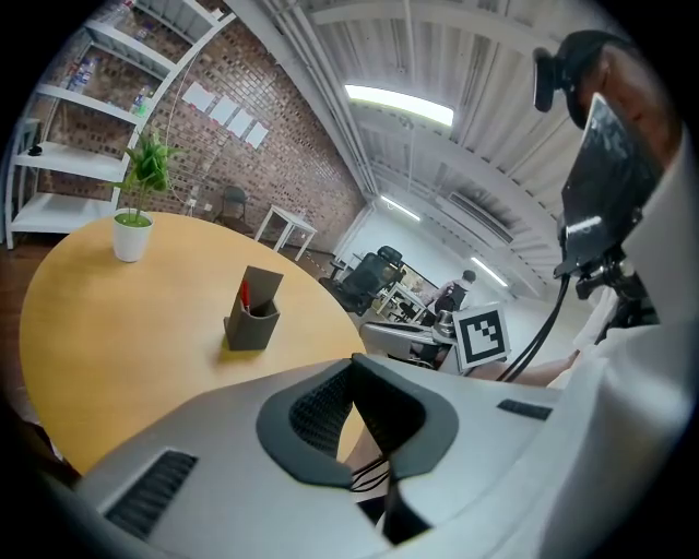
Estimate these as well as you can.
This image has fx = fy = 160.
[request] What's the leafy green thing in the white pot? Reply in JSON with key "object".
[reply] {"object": "potted plant"}
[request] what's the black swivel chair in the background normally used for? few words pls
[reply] sitting on
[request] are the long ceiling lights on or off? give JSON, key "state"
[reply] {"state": "on"}
[request] Which object, the marker seen at (244, 295) or point (244, 202), has more distance to the camera?
[reply] Point (244, 202) sits farther back.
